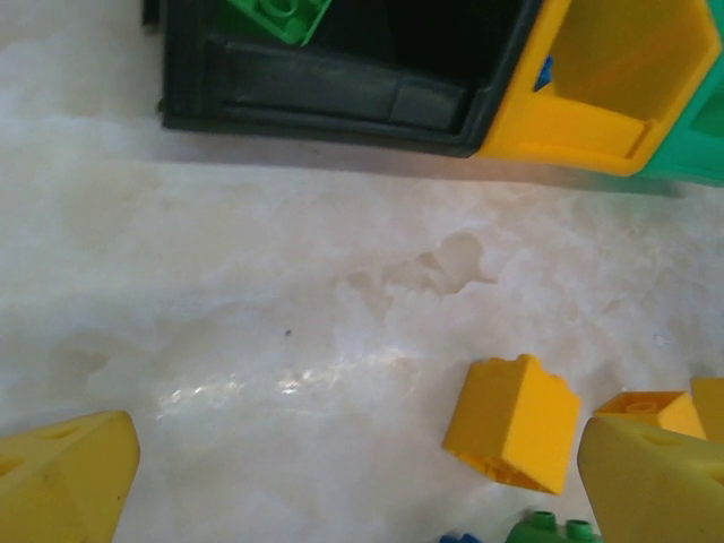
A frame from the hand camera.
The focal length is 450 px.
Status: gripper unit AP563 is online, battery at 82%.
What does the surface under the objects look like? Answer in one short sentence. It is a shiny, pale cream surface with a mottled, marble-like pattern.
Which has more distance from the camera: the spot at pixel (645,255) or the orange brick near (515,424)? spot at pixel (645,255)
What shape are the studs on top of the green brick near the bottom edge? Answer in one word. Round
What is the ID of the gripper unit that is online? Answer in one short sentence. The gripper unit's ID is AP563.
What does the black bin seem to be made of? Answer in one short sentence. It seems to be made of plastic.
